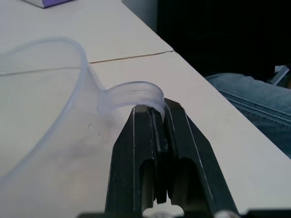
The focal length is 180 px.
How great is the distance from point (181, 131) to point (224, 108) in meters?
0.159

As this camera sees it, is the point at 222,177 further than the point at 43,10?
No

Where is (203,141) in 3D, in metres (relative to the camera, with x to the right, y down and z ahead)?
(0.021, 0.012, 0.064)

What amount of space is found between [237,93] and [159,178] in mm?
554

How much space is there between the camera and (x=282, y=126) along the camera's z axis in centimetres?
47.1

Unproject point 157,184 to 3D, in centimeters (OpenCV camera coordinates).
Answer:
(0.4, 2.8, 6.4)

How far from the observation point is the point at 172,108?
0.075m

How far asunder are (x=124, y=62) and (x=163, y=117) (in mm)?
192

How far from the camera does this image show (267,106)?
49.3cm

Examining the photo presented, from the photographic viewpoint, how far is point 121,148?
0.202ft

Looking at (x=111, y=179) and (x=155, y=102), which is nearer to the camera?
(x=111, y=179)

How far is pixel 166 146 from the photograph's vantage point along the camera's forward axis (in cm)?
6.4

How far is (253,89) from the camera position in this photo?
0.527 metres

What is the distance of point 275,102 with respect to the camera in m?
0.485

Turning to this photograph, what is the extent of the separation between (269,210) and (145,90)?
0.063 m

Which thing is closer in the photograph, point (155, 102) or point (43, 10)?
point (155, 102)

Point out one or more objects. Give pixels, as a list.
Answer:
- cup (50,123)

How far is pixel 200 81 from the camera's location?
245mm
